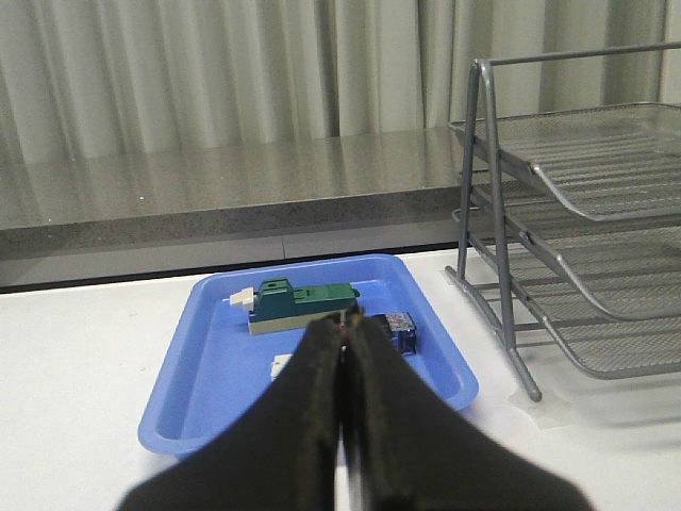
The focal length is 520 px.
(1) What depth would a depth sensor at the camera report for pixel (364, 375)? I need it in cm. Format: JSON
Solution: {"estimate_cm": 9.2}
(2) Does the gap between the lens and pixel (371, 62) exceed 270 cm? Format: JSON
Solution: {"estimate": false}
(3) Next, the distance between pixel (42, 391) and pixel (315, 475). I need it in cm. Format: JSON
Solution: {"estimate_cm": 54.5}
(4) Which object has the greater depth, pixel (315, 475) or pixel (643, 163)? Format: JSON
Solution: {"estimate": "pixel (643, 163)"}
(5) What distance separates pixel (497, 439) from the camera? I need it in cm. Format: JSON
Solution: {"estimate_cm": 39.4}
